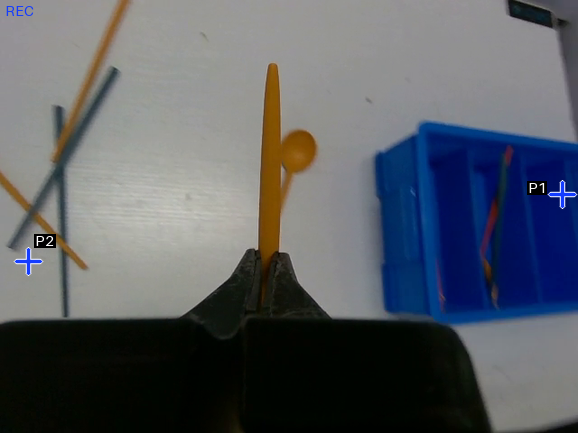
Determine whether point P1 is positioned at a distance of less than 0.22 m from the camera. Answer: no
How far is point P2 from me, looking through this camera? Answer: ~0.295 m
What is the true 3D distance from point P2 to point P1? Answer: ~0.604 m
